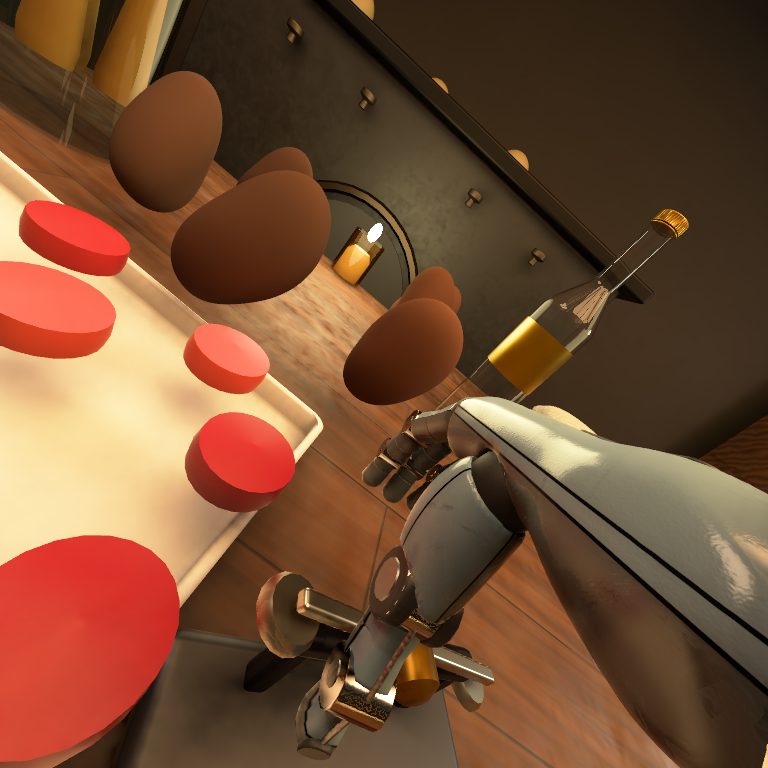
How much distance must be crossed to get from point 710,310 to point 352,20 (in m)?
2.027

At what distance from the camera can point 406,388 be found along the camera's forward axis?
1.107ft

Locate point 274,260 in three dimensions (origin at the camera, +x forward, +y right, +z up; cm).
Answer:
(27.3, -8.6, 9.7)

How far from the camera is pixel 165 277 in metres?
0.406

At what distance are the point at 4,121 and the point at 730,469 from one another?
8.344 feet

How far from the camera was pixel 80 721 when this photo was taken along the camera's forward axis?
90 millimetres

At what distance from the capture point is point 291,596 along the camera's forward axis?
130mm

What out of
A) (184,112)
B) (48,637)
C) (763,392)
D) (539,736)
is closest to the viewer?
(48,637)

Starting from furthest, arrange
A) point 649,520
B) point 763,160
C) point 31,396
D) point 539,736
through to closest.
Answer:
point 763,160, point 539,736, point 31,396, point 649,520

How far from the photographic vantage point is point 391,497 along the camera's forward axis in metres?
0.236

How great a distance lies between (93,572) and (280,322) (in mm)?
438

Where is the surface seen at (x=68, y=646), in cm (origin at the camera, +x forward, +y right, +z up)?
(9.6, -8.7, -7.3)

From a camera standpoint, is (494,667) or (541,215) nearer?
(494,667)

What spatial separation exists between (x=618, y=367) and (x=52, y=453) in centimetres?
229.2

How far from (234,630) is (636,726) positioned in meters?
0.457

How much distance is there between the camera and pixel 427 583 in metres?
0.101

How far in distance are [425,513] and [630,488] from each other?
0.059 m

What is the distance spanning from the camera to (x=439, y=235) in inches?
46.63

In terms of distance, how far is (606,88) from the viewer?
1534 mm

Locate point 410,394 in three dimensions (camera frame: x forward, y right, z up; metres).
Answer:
(0.347, 0.027, -0.011)

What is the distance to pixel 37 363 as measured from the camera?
0.225 m

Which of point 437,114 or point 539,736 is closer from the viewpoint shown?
point 539,736

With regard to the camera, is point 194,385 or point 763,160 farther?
point 763,160
